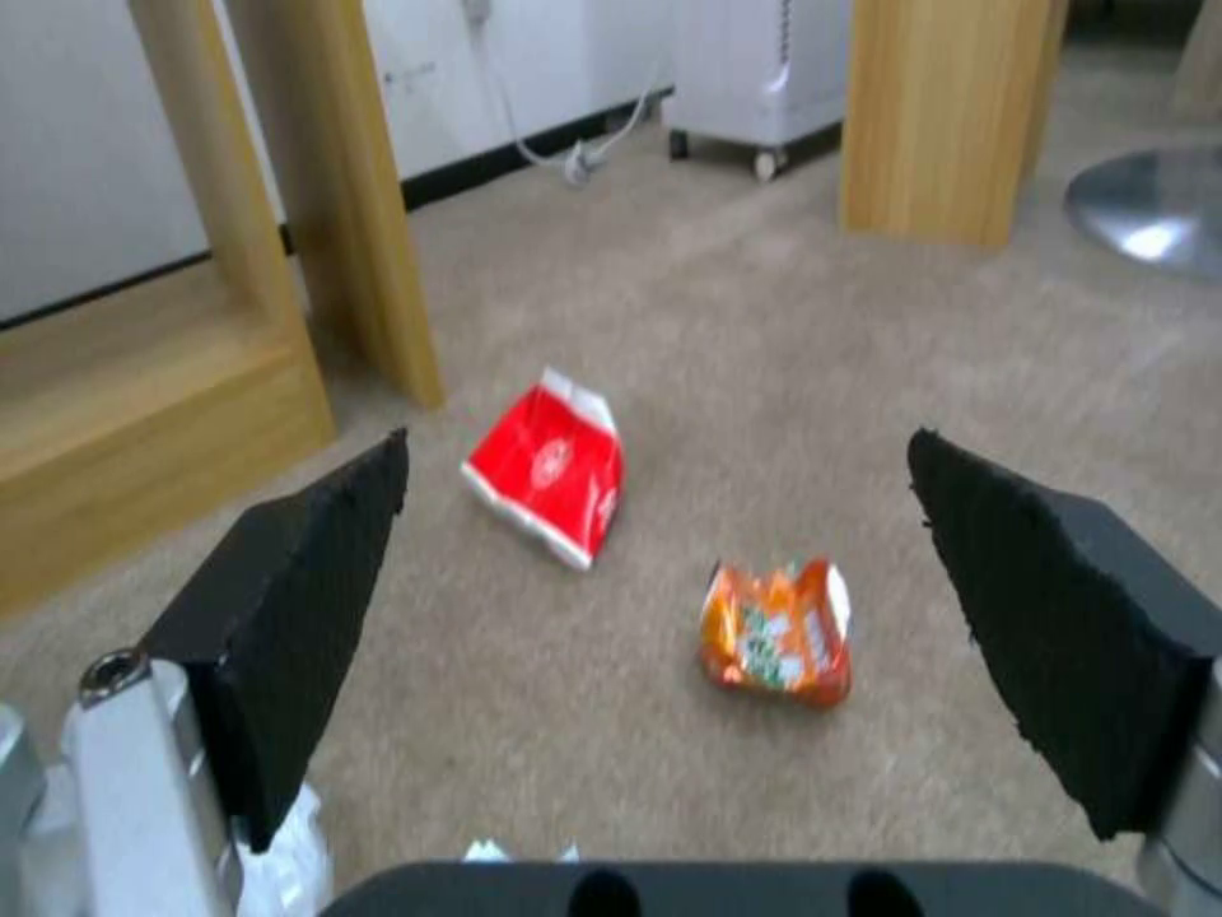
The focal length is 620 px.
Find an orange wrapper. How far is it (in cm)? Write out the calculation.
Pixel: (777, 632)
Edges: (700, 633), (850, 633)
Size in pixels = 850 - 700 = 150 px
Physical size ~ 8.9 cm
Distance = focal length * physical size / size in pixels = 620 * 8.9 / 150 = 36.8 cm
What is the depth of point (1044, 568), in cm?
8.9
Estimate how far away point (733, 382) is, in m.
0.67
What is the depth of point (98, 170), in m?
0.98
